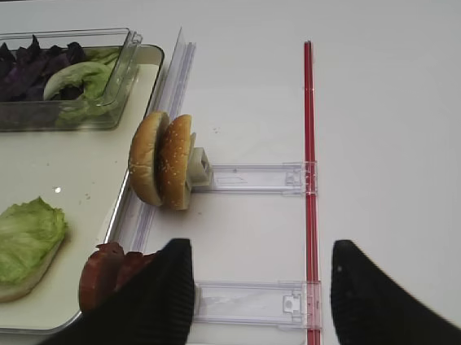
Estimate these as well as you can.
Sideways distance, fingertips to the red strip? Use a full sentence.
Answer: To line the gripper up with the red strip, it needs to move 4.7 cm to the right.
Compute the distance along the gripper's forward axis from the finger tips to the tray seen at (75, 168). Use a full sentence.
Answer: Moving straight along its axis, the tool tip reaches the level of the tray seen at (75, 168) after 30.5 cm.
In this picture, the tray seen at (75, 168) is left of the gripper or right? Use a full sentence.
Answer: Compared with the jaws, the tray seen at (75, 168) is off to the left.
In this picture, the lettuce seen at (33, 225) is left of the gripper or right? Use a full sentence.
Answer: Measured against the claw, the lettuce seen at (33, 225) lies left.
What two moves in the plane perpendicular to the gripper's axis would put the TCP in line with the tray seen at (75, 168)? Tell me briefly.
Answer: You'd move 20.3 cm to the left and 9.5 cm down.
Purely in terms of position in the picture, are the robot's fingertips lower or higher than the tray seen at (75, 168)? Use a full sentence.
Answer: In the picture, the robot's fingertips appear lower than the tray seen at (75, 168).
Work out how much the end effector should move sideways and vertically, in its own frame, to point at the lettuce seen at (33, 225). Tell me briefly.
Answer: Move 21.4 cm to the left and 12.3 cm down.
